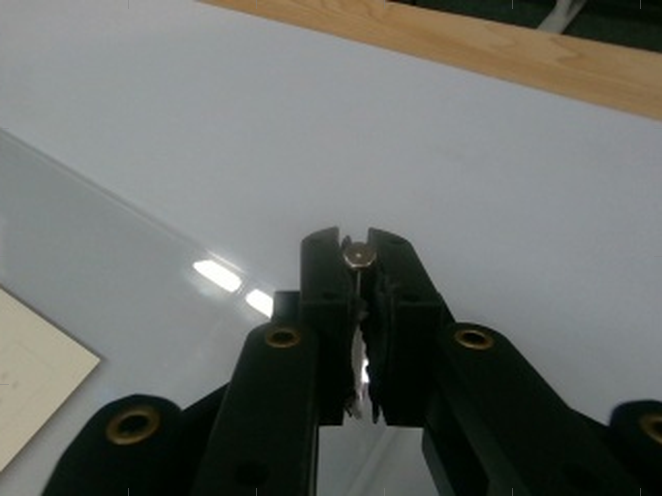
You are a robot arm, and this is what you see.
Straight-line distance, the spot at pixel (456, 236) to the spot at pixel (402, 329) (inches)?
Around 3.9 inches.

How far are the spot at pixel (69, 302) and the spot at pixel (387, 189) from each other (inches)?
Around 5.2 inches.

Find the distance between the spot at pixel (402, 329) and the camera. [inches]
Around 3.0 inches.

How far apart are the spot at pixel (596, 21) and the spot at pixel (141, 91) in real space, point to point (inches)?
Around 62.6 inches.

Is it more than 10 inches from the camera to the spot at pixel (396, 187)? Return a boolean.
False

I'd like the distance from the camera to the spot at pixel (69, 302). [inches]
Around 6.4 inches.

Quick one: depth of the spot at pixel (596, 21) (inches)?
Around 55.1 inches.

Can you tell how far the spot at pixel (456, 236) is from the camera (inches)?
Around 6.7 inches.

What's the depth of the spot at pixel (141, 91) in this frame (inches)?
Around 9.6 inches.

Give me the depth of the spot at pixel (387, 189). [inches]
Around 7.3 inches.

